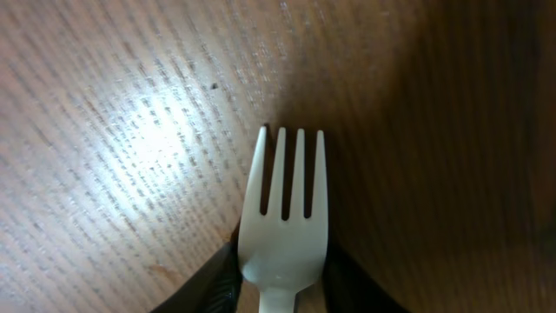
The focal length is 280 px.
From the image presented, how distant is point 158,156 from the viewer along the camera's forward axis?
8.0cm

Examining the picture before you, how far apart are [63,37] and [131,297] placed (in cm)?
9.1

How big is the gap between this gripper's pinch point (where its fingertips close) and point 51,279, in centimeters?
8.5

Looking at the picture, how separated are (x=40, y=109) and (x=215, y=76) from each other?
51 millimetres

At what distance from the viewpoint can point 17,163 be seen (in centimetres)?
8.4

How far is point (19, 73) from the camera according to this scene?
0.073 m

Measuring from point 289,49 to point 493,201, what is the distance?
75 millimetres

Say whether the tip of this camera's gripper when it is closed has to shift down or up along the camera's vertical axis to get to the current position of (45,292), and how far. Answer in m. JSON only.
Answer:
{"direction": "down", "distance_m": 0.018}

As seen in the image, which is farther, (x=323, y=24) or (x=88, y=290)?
(x=88, y=290)

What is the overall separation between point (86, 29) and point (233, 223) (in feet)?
0.213

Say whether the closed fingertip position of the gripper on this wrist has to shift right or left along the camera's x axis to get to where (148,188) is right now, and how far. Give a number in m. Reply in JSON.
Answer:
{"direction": "left", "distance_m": 0.038}

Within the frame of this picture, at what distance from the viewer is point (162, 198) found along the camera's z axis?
0.085 metres

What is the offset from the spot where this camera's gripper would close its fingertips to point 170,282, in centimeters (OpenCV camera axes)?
(-3.9, 1.2, 0.6)

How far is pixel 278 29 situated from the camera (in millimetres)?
67

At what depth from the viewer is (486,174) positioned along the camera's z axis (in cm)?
8.0

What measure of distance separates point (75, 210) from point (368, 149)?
93 millimetres

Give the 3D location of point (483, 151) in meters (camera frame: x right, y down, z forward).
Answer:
(0.057, -0.001, 0.078)

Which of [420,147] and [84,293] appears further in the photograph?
[84,293]

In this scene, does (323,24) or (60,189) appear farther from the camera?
(60,189)

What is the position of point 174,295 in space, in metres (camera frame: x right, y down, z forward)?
(-0.023, 0.030, 0.061)

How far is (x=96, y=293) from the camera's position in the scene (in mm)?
106

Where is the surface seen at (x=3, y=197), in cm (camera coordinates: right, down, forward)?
(-8.8, 1.3, 8.9)

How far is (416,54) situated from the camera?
0.223ft

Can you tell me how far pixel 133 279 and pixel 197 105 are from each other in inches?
2.81

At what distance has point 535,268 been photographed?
94 mm
